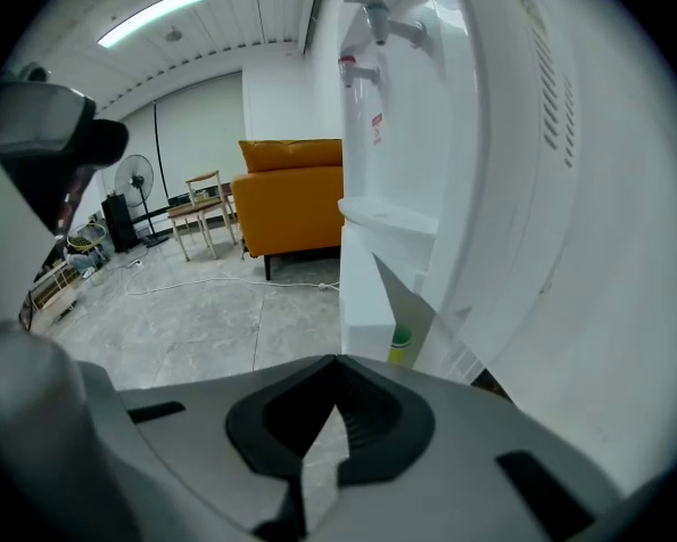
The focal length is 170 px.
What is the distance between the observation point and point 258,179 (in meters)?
0.647

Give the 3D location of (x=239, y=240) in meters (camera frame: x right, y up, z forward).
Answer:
(-0.959, 0.293, 1.523)

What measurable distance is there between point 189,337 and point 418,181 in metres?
0.855

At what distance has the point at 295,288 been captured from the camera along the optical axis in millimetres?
826

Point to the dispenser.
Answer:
[402,345]

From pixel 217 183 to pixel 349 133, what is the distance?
4.831 ft

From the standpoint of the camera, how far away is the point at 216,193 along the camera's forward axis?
2433mm

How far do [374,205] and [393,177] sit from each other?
0.044 metres

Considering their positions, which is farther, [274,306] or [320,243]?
[320,243]

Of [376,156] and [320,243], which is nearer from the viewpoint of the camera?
[376,156]

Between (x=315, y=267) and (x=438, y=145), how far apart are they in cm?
92.2

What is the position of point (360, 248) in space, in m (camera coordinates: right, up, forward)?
(0.030, 0.031, 0.235)

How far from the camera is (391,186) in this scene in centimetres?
20.7

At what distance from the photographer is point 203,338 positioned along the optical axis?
1.774 ft

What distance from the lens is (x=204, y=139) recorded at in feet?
6.403

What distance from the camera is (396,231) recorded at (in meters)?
0.138

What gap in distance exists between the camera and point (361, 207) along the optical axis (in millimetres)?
210

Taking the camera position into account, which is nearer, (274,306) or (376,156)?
(376,156)
